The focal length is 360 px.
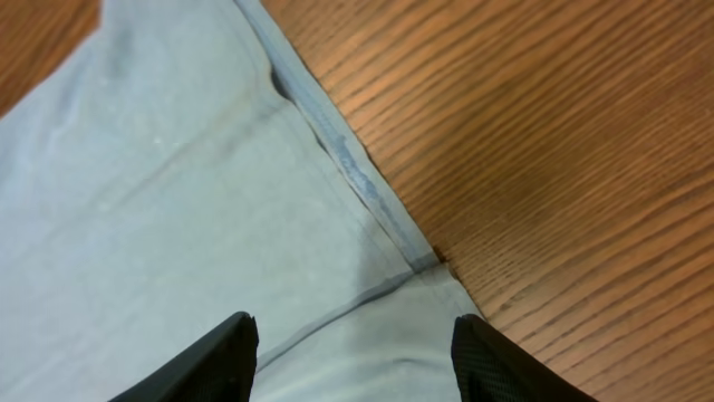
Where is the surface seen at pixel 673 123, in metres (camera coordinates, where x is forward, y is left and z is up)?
(0.177, -0.158, 0.038)

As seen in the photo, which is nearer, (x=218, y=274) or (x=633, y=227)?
(x=633, y=227)

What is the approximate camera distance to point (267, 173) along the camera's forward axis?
21.1cm

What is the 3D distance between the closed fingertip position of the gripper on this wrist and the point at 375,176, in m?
0.117

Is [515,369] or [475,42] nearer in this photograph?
[515,369]

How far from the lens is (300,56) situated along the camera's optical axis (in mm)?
197

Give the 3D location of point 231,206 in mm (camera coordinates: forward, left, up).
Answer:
(218, 74, -4)

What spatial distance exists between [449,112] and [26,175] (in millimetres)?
270

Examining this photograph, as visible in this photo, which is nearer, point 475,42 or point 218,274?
point 475,42

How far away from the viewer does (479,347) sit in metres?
0.076

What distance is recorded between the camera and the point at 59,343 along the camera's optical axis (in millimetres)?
255

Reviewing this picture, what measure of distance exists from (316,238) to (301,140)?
0.058 m

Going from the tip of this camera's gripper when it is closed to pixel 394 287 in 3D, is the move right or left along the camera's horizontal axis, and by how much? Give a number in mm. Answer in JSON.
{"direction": "right", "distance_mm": 24}

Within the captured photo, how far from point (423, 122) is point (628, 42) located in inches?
4.09

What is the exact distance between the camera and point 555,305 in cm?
20.1

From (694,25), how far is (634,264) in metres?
0.119

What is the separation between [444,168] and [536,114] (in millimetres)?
53

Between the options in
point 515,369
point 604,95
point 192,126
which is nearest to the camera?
point 515,369

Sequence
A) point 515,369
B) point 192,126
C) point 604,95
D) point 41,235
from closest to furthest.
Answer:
point 515,369 < point 604,95 < point 192,126 < point 41,235

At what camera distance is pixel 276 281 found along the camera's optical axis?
22.2 cm

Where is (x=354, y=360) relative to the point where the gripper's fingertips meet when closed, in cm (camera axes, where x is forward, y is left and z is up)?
(13.0, 0.0, -6.5)

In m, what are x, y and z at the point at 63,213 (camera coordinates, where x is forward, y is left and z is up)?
(0.235, 0.191, -0.009)

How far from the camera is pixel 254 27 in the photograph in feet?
0.646

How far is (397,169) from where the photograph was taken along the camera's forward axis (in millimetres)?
200

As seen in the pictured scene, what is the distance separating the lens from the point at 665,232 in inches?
7.32

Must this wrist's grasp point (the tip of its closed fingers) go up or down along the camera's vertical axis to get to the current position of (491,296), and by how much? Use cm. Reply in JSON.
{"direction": "down", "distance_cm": 2.0}
